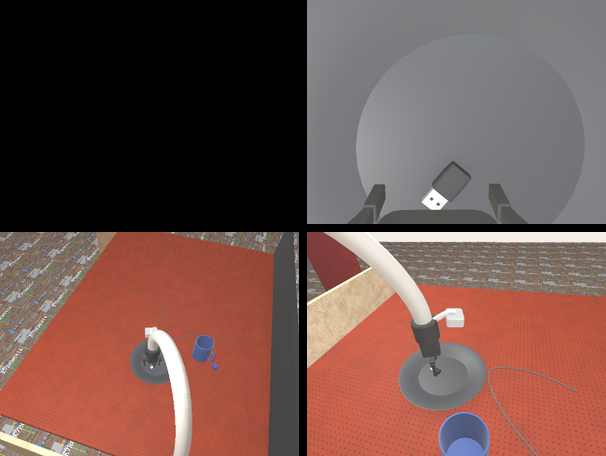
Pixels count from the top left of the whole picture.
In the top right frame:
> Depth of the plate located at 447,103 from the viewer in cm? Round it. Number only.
16
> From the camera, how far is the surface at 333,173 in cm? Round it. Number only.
15
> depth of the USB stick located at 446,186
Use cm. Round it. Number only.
16
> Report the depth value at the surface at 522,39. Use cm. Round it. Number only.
16
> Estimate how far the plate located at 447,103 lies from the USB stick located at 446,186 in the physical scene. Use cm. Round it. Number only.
5
